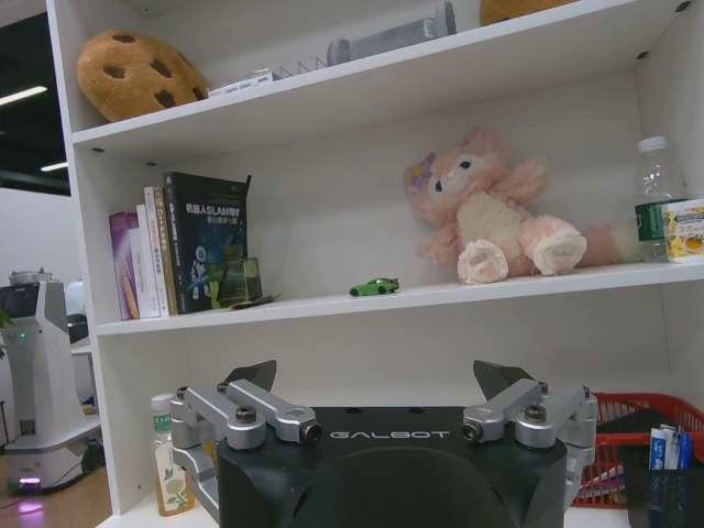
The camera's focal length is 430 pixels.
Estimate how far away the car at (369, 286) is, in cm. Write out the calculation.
Actual span ≈ 7.9 cm
Edge pixels: (349, 289), (399, 284)
Span in pixels = √((399 - 349)² + (289 - 284)²) = 50 px
Distance from the camera = focal length × actual span / span in pixels = 430 × 7.9 / 50 = 67.9 cm
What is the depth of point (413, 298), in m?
0.608
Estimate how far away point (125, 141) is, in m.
0.790
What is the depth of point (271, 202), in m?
0.926
